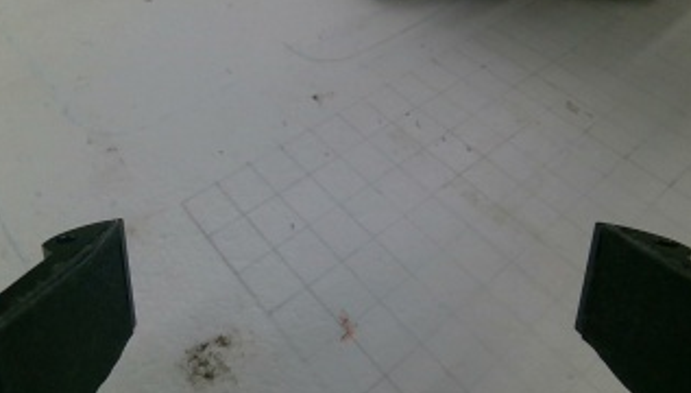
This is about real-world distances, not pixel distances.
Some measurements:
1. Point (x=408, y=313) and point (x=186, y=175): distance?
Best guess: 0.125 meters.
2. Give me the depth of point (x=221, y=378).
About 0.172 meters from the camera.
3. Estimate depth: point (x=186, y=175).
Estimated at 0.230 meters.
4. Report the depth value at point (x=404, y=16).
0.330 meters from the camera.
5. What depth does the camera see point (x=295, y=22) at?
The camera is 0.317 meters from point (x=295, y=22).
